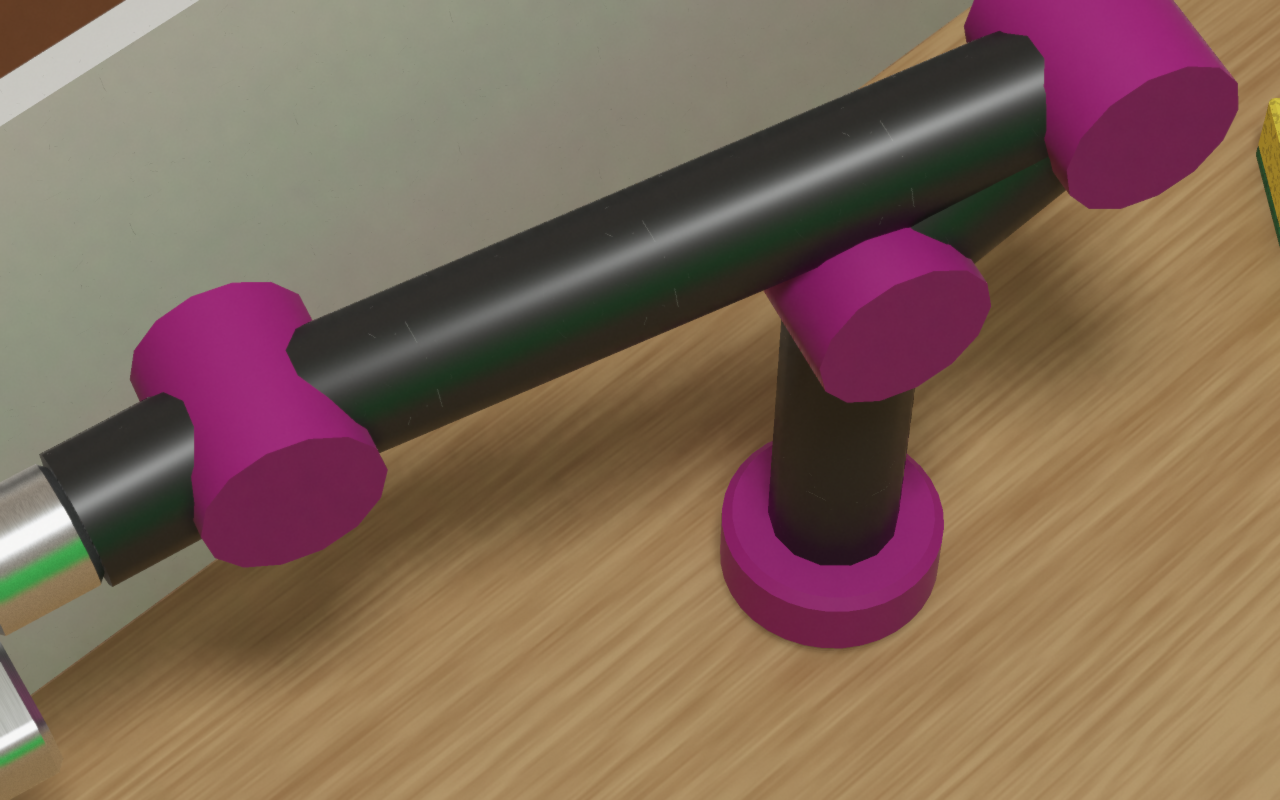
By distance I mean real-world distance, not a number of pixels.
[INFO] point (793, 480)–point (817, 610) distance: 58 millimeters.
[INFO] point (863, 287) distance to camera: 1036 millimeters.
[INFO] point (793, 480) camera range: 1158 millimeters.
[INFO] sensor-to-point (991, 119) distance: 1027 millimeters.
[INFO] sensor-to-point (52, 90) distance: 1192 millimeters.
